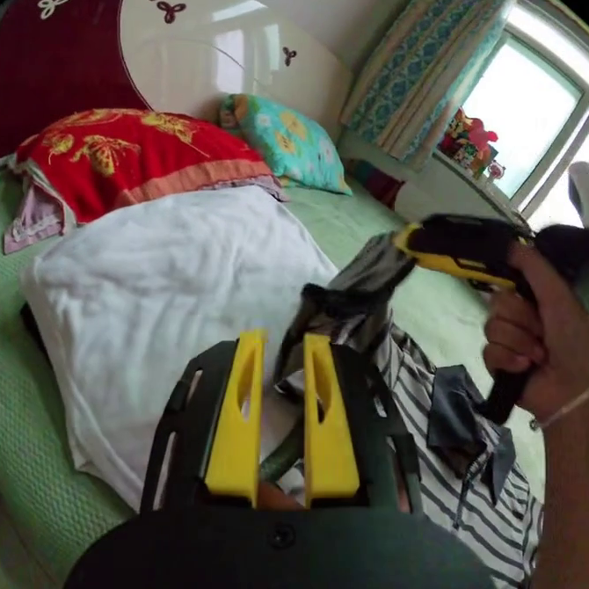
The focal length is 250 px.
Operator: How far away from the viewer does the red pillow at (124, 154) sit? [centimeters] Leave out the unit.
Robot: 40.6
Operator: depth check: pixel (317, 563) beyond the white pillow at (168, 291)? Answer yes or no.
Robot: No
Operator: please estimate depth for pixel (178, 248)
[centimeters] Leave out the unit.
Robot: 27.3
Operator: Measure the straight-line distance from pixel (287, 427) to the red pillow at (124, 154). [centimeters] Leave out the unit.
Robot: 58.9
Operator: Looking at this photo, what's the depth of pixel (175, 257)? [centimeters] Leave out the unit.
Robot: 26.5
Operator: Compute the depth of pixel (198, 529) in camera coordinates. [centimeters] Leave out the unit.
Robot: 3.5
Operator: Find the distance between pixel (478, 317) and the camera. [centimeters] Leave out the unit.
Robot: 109.8
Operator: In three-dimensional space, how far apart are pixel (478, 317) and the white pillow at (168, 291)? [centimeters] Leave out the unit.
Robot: 139.9
